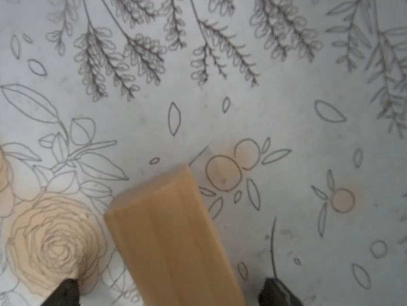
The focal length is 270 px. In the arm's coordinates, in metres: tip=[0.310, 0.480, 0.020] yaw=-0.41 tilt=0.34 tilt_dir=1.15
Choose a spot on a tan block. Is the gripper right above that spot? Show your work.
Tan block: at (177, 253)
Spot straight below the gripper: (171, 293)
Offset right in the image ≈ 0.002 m
Offset up in the image ≈ 0.021 m
Image right, in the arm's axes = (cos(yaw), sin(yaw)) = (cos(-0.41), sin(-0.41)) = (0.917, -0.399)
Image up, in the arm's axes = (-sin(yaw), cos(yaw)) = (0.399, 0.917)
Move = offset right × image right + offset up × image up = 0.002 × (0.917, -0.399) + 0.021 × (0.399, 0.917) = (0.010, 0.018) m
New position = tip + move = (0.310, 0.480) + (0.010, 0.018) = (0.320, 0.498) m
Distance to move = √(0.010² + 0.018²) = 0.021 m
Lined up (within 0.02 m)? 0.021 ≥ 0.02, so no
